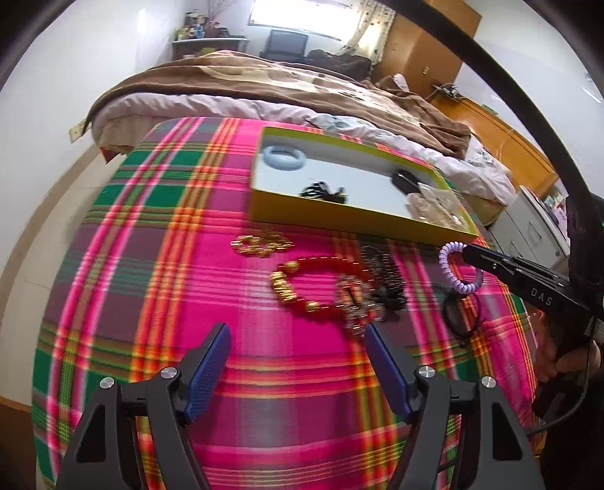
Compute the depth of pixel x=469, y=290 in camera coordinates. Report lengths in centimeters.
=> 17.3 cm
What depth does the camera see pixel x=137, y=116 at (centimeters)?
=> 44.8 cm
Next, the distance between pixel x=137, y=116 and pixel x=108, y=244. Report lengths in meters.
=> 0.597 m
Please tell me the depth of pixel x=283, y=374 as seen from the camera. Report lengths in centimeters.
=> 13.1 cm
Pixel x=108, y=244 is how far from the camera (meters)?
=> 0.148 m
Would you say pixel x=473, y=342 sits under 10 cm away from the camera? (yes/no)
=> No
